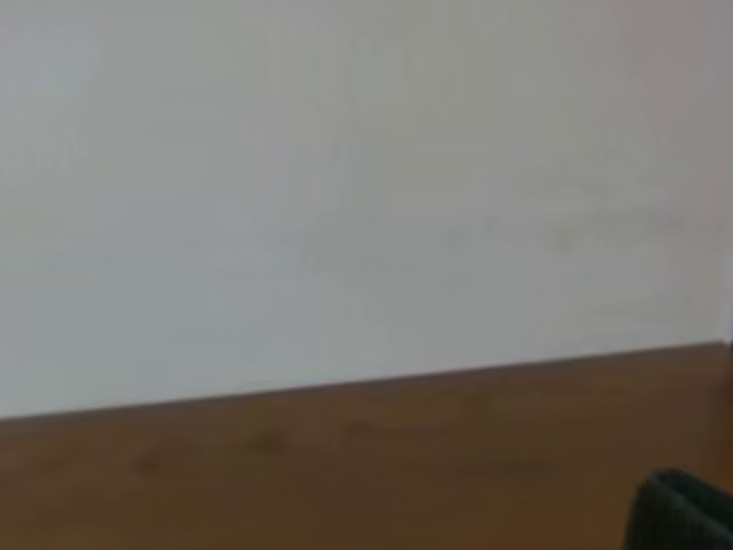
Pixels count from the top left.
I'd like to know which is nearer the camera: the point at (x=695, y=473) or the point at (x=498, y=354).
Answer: the point at (x=695, y=473)
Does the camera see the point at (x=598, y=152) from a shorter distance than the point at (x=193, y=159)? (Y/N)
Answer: N
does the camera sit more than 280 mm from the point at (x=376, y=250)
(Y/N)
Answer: Y
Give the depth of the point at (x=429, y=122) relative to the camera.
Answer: approximately 634 mm
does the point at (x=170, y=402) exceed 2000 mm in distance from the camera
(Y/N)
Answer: N
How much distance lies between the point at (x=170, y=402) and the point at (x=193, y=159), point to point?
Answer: approximately 215 mm
